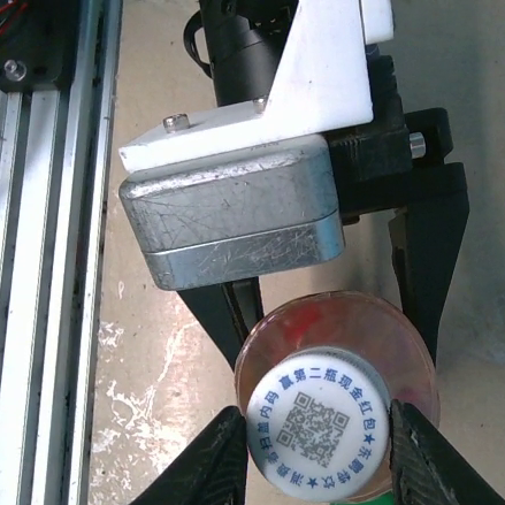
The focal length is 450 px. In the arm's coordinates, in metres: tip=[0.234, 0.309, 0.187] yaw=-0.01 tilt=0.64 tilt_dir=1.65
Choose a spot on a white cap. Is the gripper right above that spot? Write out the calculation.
White cap: pixel (320, 428)
Spot straight below the gripper: (317, 427)
Gap right in the picture ≈ 0.001 m
Gap up in the picture ≈ 0.000 m
Picture right, in the arm's axes = (cos(yaw), sin(yaw)) = (cos(-0.01), sin(-0.01)) = (1.000, -0.010)
Picture up, in the arm's axes = (-sin(yaw), cos(yaw)) = (0.010, 1.000)
Move = gap right × picture right + gap up × picture up = 0.001 × (1.000, -0.010) + 0.000 × (0.010, 1.000) = (0.001, 0.000) m
Target = tip + move = (0.234, 0.309) + (0.001, 0.000) = (0.235, 0.309) m
Distance to move = √(0.001² + 0.000²) = 0.001 m
Lined up (within 0.02 m)? 0.001 < 0.02, so yes
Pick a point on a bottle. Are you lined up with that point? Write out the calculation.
Bottle: pixel (403, 345)
Spot straight below the gripper: (317, 427)
Gap right in the picture ≈ 0.024 m
Gap up in the picture ≈ 0.017 m
Picture right, in the arm's axes = (cos(yaw), sin(yaw)) = (cos(-0.01), sin(-0.01)) = (1.000, -0.010)
Picture up, in the arm's axes = (-sin(yaw), cos(yaw)) = (0.010, 1.000)
Move = gap right × picture right + gap up × picture up = 0.024 × (1.000, -0.010) + 0.017 × (0.010, 1.000) = (0.024, 0.017) m
Target = tip + move = (0.234, 0.309) + (0.024, 0.017) = (0.258, 0.326) m
Distance to move = √(0.024² + 0.017²) = 0.029 m
Lined up (within 0.02 m)? 0.029 ≥ 0.02, so no
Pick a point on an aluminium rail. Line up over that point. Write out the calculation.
Aluminium rail: pixel (22, 288)
Spot straight below the gripper: (317, 427)
Gap right in the picture ≈ -0.215 m
Gap up in the picture ≈ 0.057 m
Picture right, in the arm's axes = (cos(yaw), sin(yaw)) = (cos(-0.01), sin(-0.01)) = (1.000, -0.010)
Picture up, in the arm's axes = (-sin(yaw), cos(yaw)) = (0.010, 1.000)
Move = gap right × picture right + gap up × picture up = -0.215 × (1.000, -0.010) + 0.057 × (0.010, 1.000) = (-0.214, 0.059) m
Target = tip + move = (0.234, 0.309) + (-0.214, 0.059) = (0.020, 0.368) m
Distance to move = √((-0.214)² + 0.059²) = 0.222 m
Lined up already (within 0.02 m)? 0.222 ≥ 0.02, so no
